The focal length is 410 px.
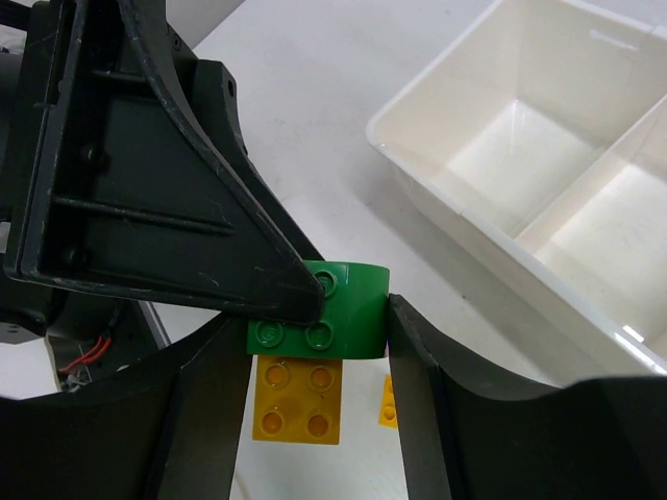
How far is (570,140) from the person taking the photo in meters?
0.301

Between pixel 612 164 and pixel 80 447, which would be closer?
pixel 80 447

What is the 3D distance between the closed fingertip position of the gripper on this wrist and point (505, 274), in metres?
0.148

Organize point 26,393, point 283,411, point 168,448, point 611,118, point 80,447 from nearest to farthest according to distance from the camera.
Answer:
point 80,447 → point 168,448 → point 283,411 → point 611,118 → point 26,393

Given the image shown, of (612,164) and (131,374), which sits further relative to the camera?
(612,164)

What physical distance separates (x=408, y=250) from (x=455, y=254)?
0.119 ft

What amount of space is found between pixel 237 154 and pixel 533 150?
9.24 inches

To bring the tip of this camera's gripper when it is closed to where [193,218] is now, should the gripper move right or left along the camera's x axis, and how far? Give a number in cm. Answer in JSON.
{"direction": "left", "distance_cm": 3.8}

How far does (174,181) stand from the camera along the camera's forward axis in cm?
12.5

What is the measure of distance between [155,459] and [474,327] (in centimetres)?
24.8

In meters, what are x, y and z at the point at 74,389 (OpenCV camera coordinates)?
(-0.252, 0.132, 0.394)

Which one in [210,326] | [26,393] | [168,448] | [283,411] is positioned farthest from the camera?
[26,393]

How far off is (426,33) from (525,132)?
5.90 inches

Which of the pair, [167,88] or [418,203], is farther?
[418,203]

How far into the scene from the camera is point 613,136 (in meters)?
0.281

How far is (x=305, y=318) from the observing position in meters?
0.124

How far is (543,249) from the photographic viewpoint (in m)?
0.278

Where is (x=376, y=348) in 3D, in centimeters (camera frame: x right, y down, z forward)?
(1.4, 3.2, 13.8)

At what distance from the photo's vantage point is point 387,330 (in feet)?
0.471

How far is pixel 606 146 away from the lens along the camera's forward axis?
0.946 ft

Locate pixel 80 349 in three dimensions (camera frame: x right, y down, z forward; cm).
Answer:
(-25.0, 9.5, 40.0)

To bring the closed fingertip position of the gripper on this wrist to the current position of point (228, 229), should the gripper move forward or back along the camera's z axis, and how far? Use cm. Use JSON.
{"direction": "back", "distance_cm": 2.5}

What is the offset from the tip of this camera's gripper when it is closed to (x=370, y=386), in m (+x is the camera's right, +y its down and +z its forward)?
(0.030, 0.077, 0.145)

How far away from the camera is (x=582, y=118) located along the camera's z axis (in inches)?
11.50

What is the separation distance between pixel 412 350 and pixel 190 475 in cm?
5.7

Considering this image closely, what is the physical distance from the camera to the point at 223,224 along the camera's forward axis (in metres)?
0.125

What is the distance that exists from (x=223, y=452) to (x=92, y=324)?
32.6 cm
